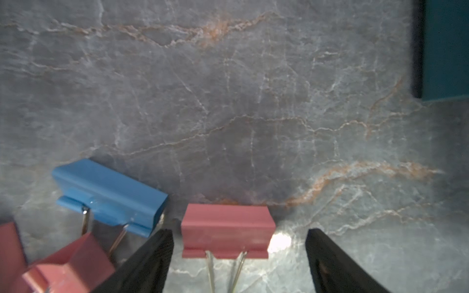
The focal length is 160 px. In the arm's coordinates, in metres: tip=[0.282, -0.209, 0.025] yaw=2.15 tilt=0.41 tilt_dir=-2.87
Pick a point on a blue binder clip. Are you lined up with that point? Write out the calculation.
Blue binder clip: at (121, 200)
Going straight down, the gripper lands at: (236, 237)
Gap right in the image ~ -0.059 m
Gap up in the image ~ 0.025 m
Image right, in the arm's axes = (cos(yaw), sin(yaw)) = (cos(2.15), sin(2.15)) = (-0.547, 0.837)
Image up, in the arm's axes = (-sin(yaw), cos(yaw)) = (-0.837, -0.547)
Move = gap right * image right + gap up * image up = -0.059 * (-0.547, 0.837) + 0.025 * (-0.837, -0.547) = (0.011, -0.063) m
Goal = tip + move = (0.282, -0.209) + (0.011, -0.063) = (0.293, -0.272) m
Length of the move = sqrt(0.011**2 + (-0.063)**2) = 0.064 m
Lined up (within 0.02 m)? 0.064 >= 0.02, so no
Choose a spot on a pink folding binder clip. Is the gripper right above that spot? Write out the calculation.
Pink folding binder clip: at (74, 270)
Going straight down, the gripper lands at: (236, 237)
Gap right in the image ~ -0.077 m
Gap up in the image ~ -0.002 m
Image right, in the arm's axes = (cos(yaw), sin(yaw)) = (cos(2.15), sin(2.15)) = (-0.547, 0.837)
Image up, in the arm's axes = (-sin(yaw), cos(yaw)) = (-0.837, -0.547)
Move = gap right * image right + gap up * image up = -0.077 * (-0.547, 0.837) + (-0.002) * (-0.837, -0.547) = (0.044, -0.063) m
Goal = tip + move = (0.282, -0.209) + (0.044, -0.063) = (0.326, -0.272) m
Length of the move = sqrt(0.044**2 + (-0.063)**2) = 0.077 m
Lined up (within 0.02 m)? 0.077 >= 0.02, so no
